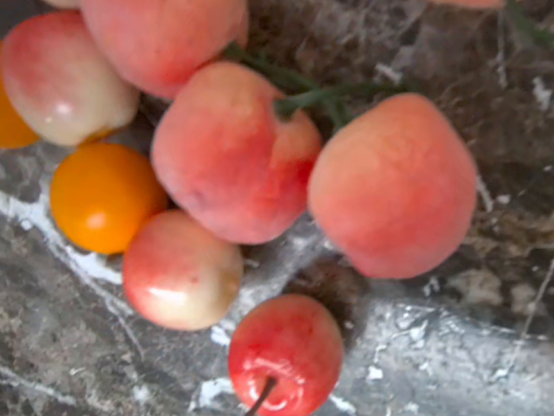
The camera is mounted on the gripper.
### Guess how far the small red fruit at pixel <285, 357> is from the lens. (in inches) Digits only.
4.7

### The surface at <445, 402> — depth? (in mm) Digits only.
130

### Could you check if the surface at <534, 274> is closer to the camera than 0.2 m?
Yep

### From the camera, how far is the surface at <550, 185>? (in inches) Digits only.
4.2

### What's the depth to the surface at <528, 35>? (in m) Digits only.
0.104

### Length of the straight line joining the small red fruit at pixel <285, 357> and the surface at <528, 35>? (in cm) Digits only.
10.1

